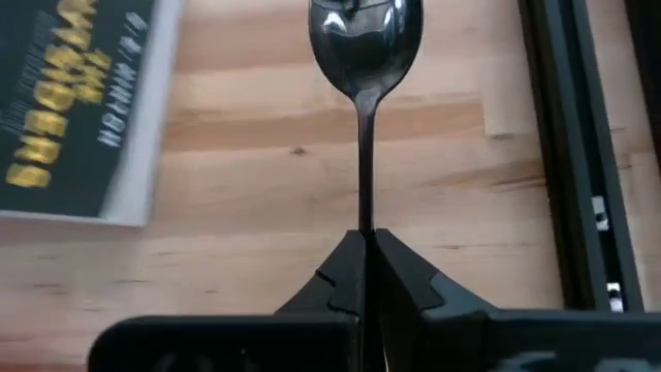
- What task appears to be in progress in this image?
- The gripper appears to be picking up or moving a spoon.
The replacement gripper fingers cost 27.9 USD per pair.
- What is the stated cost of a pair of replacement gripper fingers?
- 27.9 USD
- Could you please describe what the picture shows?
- The picture shows a black gripper grasping a dark metallic spoon over a light wooden surface, with a dark printed item bearing yellow and white lettering on the left and a long black frame-like object on the right.
- Which of these two is further from the camera: point x=381, y=19, point x=602, y=132?
- point x=602, y=132
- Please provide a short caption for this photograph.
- A robotic gripper holds a dark, shiny spoon above a wooden surface.
- Tell me the distance between the camera and the spoon at x=364, y=41. Report lengths in cm. Round it.
- 10 centimetres
